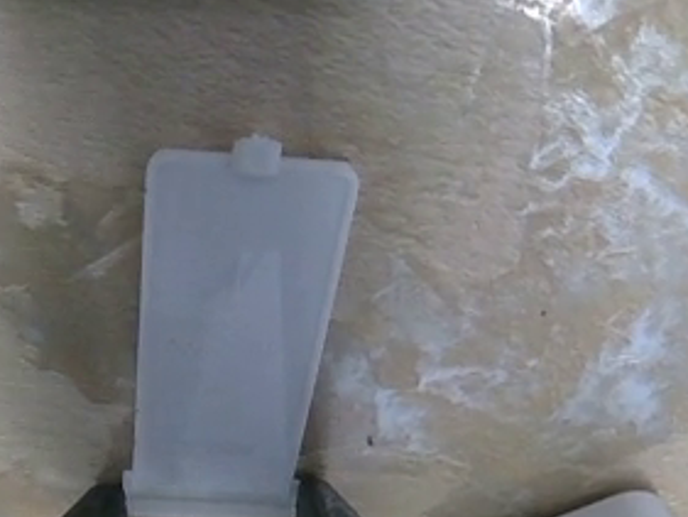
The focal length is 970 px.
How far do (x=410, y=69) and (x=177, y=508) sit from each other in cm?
7.4

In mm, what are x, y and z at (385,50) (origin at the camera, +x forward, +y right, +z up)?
(104, 4, 21)

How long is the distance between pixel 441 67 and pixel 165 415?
0.06 metres

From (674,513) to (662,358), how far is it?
3.6 cm

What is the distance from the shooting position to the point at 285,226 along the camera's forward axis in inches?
4.48

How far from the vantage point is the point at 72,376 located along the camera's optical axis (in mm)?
126

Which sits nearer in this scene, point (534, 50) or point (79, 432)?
point (534, 50)

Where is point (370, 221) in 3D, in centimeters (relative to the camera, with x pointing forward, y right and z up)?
(11.7, 0.3, 0.4)

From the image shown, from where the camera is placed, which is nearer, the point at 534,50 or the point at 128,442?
the point at 534,50

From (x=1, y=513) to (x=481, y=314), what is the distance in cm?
7.9

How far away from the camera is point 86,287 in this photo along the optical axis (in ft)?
0.39

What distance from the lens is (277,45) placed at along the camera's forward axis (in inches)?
4.02

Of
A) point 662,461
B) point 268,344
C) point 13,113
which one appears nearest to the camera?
point 13,113

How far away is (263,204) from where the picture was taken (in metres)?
0.11

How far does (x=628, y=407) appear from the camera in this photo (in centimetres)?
14.1

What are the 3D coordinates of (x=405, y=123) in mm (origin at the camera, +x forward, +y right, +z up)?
(109, 6, 14)

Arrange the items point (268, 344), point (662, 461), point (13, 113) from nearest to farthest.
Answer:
point (13, 113), point (268, 344), point (662, 461)

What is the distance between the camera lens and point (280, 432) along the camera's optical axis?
135 millimetres

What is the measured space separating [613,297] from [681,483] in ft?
0.14

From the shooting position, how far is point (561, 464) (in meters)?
0.15

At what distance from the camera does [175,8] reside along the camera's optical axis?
0.10 meters
